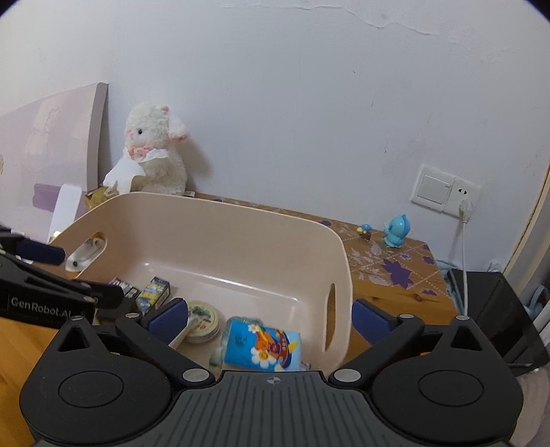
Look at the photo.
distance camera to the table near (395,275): 42.1 cm
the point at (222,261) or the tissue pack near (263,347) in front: the tissue pack near (263,347)
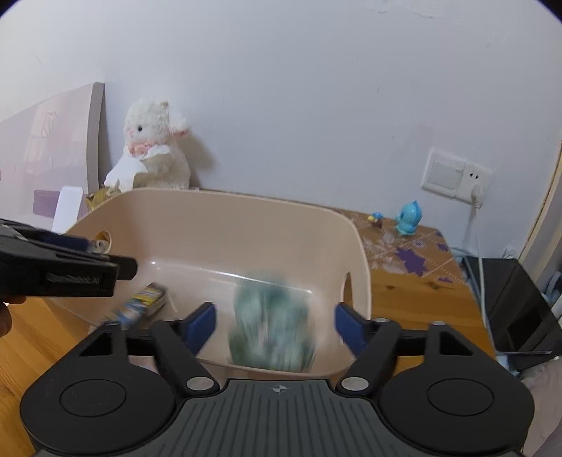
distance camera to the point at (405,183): 49.9 cm
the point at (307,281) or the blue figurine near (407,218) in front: the point at (307,281)
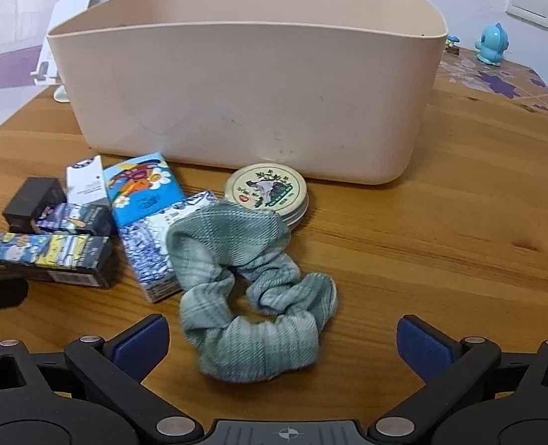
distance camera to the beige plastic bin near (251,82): 20.5 cm
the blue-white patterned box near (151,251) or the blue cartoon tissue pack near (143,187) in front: the blue-white patterned box
